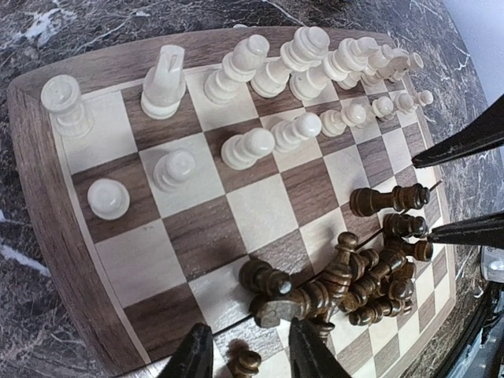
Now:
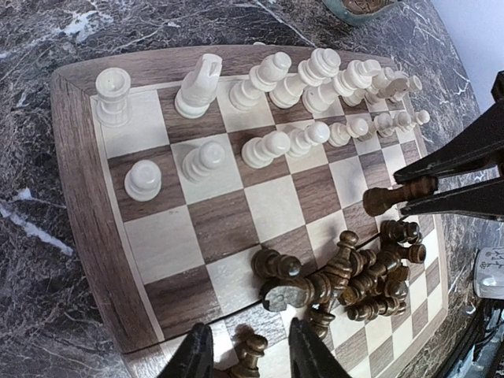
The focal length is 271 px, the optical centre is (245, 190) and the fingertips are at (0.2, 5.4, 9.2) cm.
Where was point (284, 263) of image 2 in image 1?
[272, 280]
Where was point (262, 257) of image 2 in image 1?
[250, 271]
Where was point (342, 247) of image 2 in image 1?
[340, 251]
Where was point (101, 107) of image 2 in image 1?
[57, 119]
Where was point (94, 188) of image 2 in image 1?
[60, 209]
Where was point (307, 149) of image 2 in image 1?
[296, 143]
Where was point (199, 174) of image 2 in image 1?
[171, 184]
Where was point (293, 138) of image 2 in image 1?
[279, 132]
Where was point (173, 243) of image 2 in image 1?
[150, 262]
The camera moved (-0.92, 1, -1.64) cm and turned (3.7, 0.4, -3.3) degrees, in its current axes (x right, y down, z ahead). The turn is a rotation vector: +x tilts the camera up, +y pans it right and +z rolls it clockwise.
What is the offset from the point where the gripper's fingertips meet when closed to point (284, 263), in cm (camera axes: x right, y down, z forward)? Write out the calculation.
Match in image 1: (272, 280)
Lens distortion: small
With the camera's turn undone = (272, 280) rotated by (-3.7, -0.4, 3.3) degrees = (265, 301)
Shift in y = 301 − 263 = 38 px
Pixels from centre = 301 − 190 = 111 px
Depth = (focal length × move down − pixels from centre × move ahead) / shift = (271 × 1 − 111 × (-1.64)) / 38 = (271 − (-182.04)) / 38 = 453.04 / 38 = 11.9 cm
Right of the camera = (x − centre x) × depth / focal length = (284 − 245) × 11.9 / 271 = 1.7 cm
Down from the camera = (y − centre y) × depth / focal length = (263 − 190) × 11.9 / 271 = 3.2 cm
Offset = (right, down, depth) − fingertips = (1.7, 3.2, 11.9) − (0.2, 5.4, 9.2) = (1.5, -2.2, 2.7) cm
Between the fingers? no
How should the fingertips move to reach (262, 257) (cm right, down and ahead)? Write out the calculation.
Match in image 1: (250, 271)
Lens distortion: small
With the camera's turn undone = (250, 271) rotated by (-3.7, -0.4, 3.3) degrees = (243, 291)
Shift in y = 291 − 257 = 34 px
Pixels from centre = 291 − 190 = 101 px
Depth = (focal length × move down − pixels from centre × move ahead) / shift = (271 × 1 − 101 × (-1.64)) / 34 = (271 − (-165.64)) / 34 = 436.64 / 34 = 12.8 cm
Right of the camera = (x − centre x) × depth / focal length = (262 − 245) × 12.8 / 271 = 0.8 cm
Down from the camera = (y − centre y) × depth / focal length = (257 − 190) × 12.8 / 271 = 3.2 cm
Offset = (right, down, depth) − fingertips = (0.8, 3.2, 12.8) − (0.2, 5.4, 9.2) = (0.6, -2.2, 3.6) cm
Between the fingers? no
